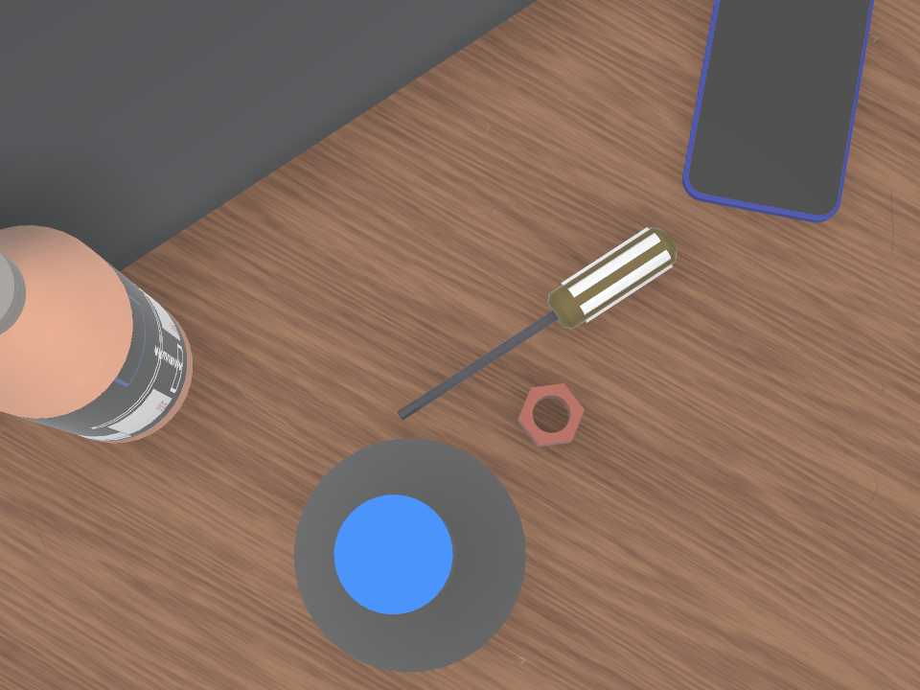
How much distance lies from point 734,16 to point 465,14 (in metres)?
0.130

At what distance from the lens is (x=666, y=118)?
0.712 m

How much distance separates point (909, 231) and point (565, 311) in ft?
0.544

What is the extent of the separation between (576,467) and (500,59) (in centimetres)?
19.3

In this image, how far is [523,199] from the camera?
0.707 meters

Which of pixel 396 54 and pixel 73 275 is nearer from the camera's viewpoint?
pixel 73 275

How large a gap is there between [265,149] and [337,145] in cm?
4.7

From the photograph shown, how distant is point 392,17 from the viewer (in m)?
0.621

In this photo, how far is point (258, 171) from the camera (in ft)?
2.280

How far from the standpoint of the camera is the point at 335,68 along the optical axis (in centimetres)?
63.4

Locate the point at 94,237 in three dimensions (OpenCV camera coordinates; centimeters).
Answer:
(-15.3, -4.5, 64.0)

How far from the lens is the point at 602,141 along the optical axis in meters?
0.711

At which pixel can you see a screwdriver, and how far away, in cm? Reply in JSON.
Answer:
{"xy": [580, 298], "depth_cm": 68.1}

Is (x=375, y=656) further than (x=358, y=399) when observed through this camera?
No

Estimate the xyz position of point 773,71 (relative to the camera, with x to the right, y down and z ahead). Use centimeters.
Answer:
(14.5, -12.6, 70.7)

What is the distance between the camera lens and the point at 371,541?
388mm

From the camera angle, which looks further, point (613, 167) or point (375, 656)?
point (613, 167)

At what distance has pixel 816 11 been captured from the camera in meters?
0.710
